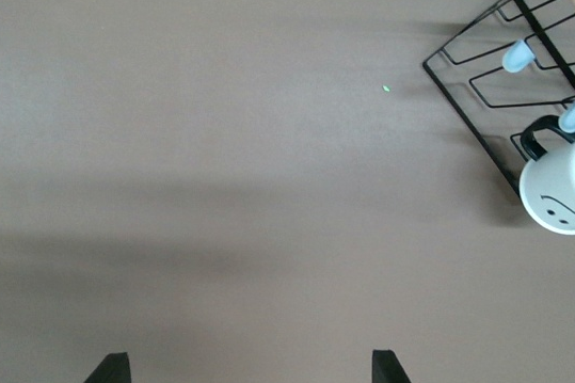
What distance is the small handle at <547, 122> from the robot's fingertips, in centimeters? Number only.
38.9

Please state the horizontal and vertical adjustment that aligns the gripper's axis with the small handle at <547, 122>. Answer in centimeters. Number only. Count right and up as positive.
(27.6, 11.6)

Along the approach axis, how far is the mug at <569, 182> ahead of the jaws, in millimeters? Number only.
221

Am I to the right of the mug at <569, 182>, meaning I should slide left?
Nope.

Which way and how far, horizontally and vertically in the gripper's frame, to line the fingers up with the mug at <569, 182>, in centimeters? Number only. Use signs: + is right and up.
(28.2, 5.8)

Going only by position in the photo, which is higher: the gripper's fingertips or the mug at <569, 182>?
The mug at <569, 182>.

